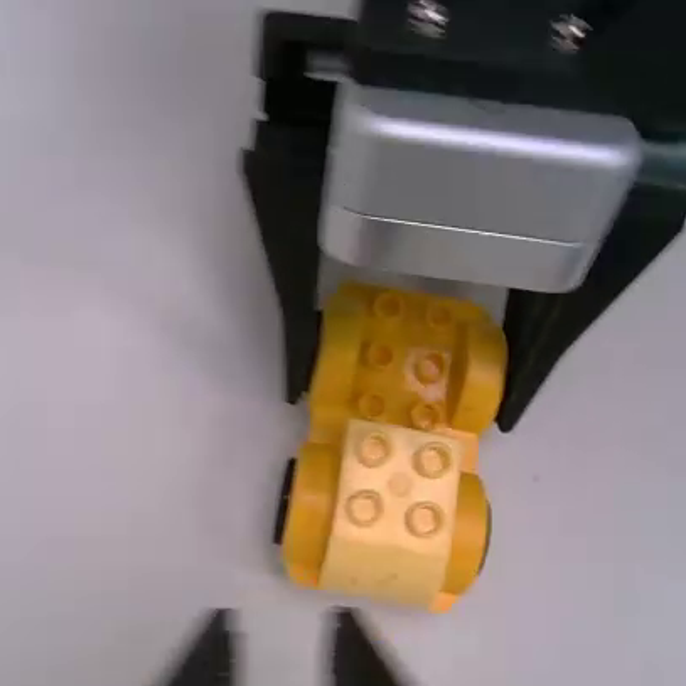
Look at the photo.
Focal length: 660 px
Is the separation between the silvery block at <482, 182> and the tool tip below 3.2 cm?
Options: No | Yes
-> No
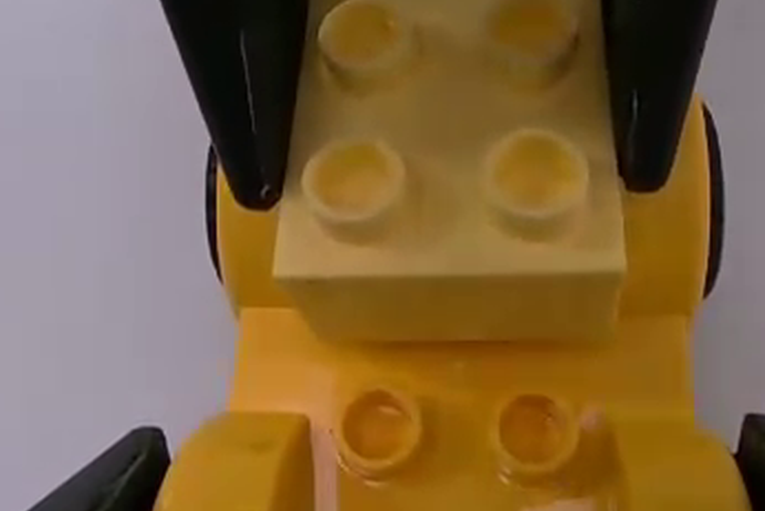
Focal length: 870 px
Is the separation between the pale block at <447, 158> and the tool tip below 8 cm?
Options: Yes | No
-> Yes
